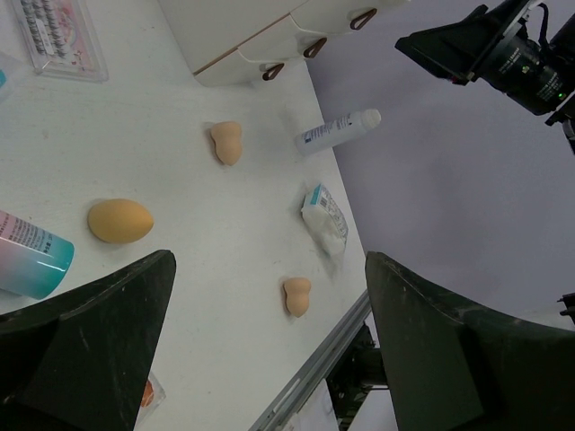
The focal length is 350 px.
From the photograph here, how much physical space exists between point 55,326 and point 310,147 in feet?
1.993

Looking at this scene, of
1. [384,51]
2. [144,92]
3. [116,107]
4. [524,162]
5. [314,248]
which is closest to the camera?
[116,107]

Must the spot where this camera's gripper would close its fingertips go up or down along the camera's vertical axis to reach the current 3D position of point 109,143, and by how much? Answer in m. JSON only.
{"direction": "up", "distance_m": 0.089}

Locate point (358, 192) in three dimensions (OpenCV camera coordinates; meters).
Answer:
(0.188, -0.064, 0.861)

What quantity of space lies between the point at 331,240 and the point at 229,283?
246 millimetres

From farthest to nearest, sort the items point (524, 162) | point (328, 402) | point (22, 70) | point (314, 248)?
1. point (524, 162)
2. point (314, 248)
3. point (328, 402)
4. point (22, 70)

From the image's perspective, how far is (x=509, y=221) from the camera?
72.2cm

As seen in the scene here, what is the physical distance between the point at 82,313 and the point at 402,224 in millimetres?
814

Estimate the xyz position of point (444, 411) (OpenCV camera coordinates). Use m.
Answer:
(0.036, 0.043, 0.077)

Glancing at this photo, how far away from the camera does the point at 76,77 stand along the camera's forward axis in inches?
12.70

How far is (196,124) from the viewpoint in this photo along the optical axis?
0.444 metres

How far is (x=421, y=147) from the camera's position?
77.6cm

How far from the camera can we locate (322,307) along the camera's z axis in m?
0.599

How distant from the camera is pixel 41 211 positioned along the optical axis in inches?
10.77

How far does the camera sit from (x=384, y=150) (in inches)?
32.02

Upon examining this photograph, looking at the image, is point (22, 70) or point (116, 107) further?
point (116, 107)

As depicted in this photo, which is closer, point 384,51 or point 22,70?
point 22,70

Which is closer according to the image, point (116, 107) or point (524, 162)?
point (116, 107)

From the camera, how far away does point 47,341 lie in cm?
7.2

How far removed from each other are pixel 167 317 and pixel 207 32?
0.333 m

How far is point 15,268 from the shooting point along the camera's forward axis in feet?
0.718

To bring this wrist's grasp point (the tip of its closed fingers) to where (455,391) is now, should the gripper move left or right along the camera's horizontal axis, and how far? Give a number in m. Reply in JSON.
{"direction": "right", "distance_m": 0.041}

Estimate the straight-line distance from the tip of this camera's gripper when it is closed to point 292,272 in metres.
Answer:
0.405

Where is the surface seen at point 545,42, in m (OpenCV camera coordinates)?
(0.307, -0.205, 0.405)

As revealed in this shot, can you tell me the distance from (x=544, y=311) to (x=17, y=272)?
1.951 ft

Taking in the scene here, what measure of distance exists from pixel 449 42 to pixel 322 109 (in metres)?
0.480

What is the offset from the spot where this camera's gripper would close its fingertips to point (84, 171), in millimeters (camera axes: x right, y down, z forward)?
(-169, -59, 160)
